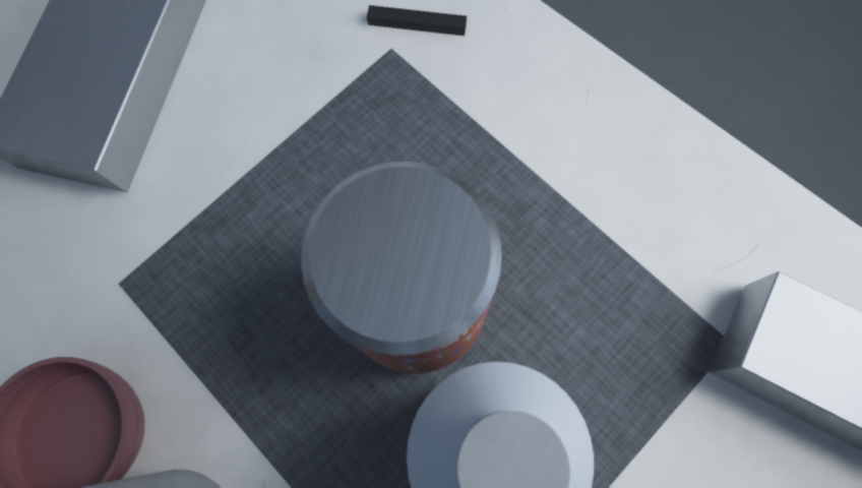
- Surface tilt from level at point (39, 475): 0°
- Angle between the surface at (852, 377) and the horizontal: 0°
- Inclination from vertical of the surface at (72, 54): 90°
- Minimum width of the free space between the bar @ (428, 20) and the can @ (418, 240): 137 mm
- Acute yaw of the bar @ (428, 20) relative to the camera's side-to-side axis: 9°
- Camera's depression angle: 73°
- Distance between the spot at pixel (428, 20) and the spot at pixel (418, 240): 201 mm
